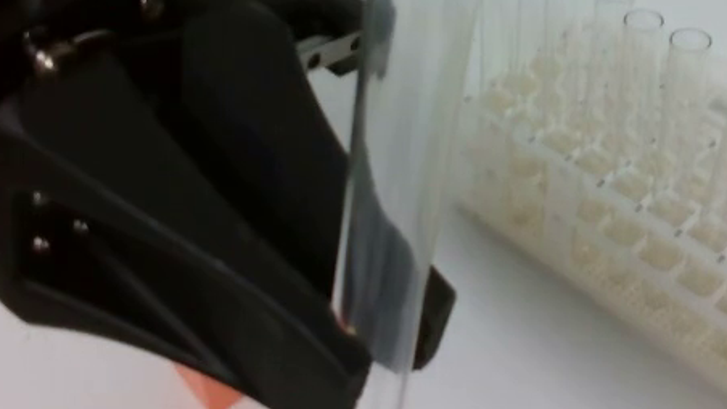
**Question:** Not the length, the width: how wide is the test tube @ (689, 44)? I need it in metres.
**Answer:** 0.016m

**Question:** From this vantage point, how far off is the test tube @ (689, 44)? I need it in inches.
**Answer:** 14.8in

